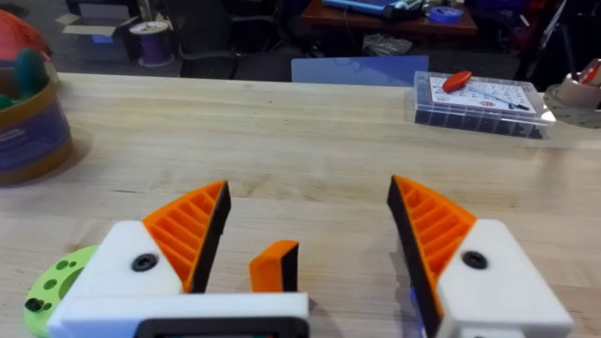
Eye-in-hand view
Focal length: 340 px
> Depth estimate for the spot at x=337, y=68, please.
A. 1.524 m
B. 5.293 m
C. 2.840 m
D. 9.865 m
A
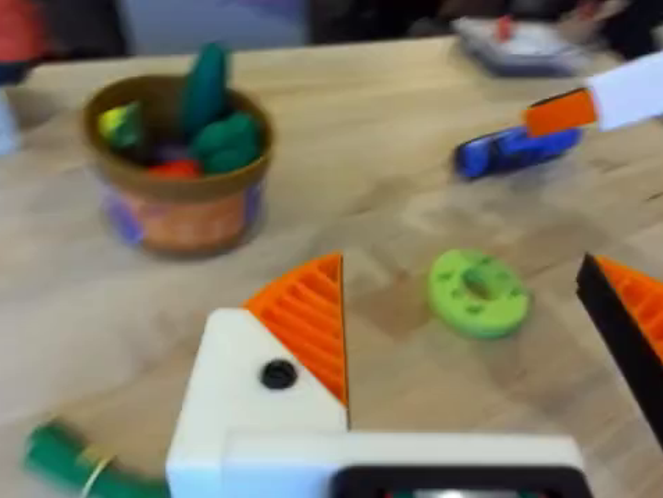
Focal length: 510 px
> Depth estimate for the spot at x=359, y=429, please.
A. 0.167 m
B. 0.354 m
B
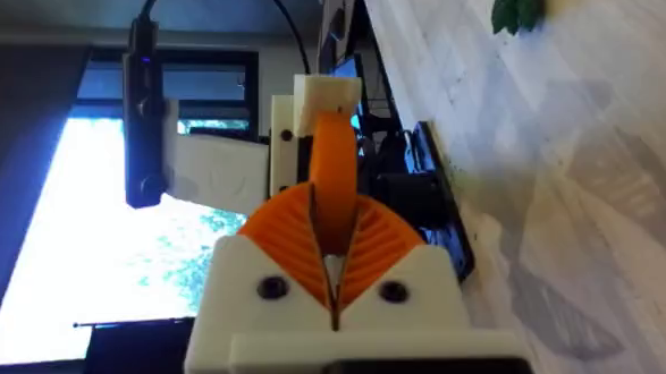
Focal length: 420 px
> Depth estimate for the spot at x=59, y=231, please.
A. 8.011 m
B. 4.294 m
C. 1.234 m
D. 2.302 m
D
